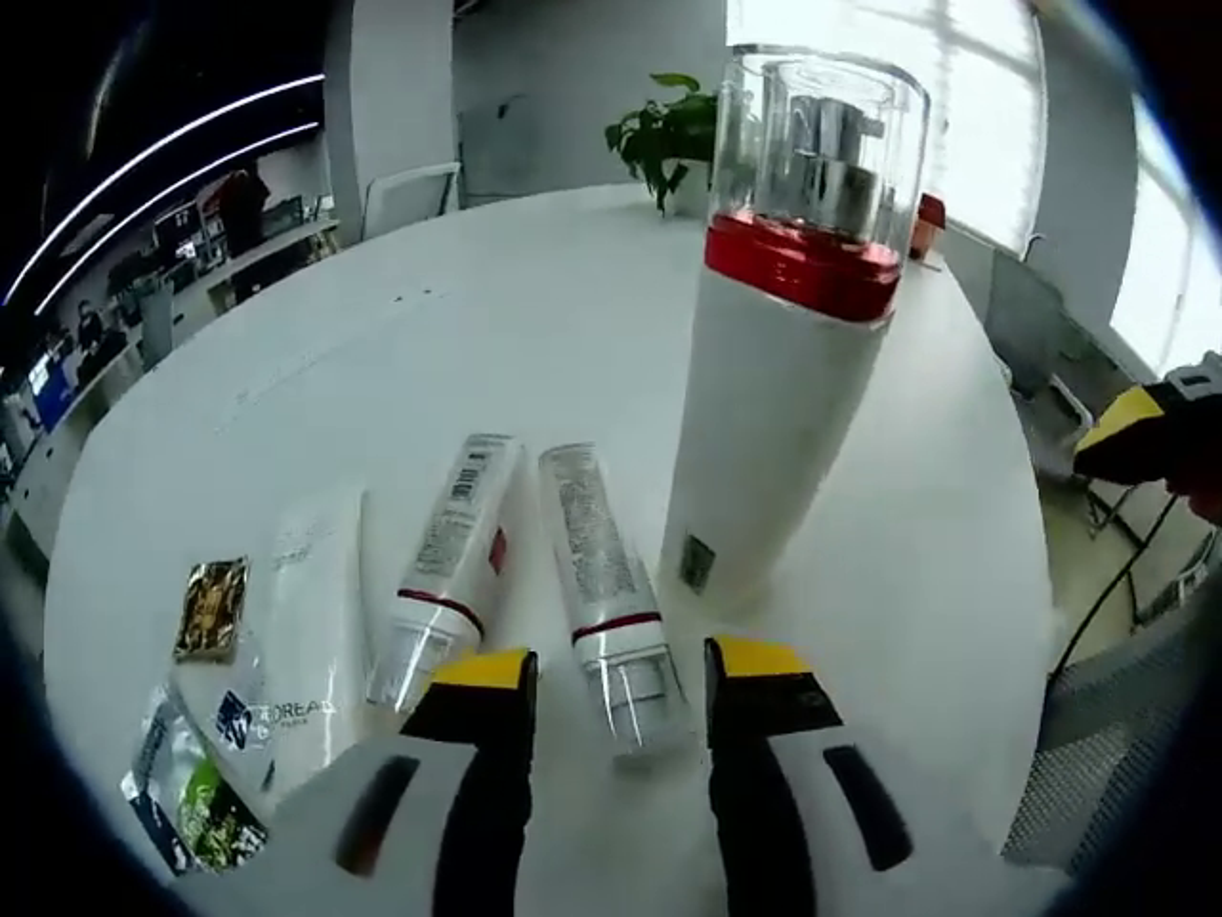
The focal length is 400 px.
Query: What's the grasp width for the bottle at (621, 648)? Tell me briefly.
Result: Roughly 27 mm.
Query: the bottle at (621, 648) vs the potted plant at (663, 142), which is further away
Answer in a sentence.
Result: The potted plant is further.
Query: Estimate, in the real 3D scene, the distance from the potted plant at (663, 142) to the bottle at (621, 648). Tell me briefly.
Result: 834 mm
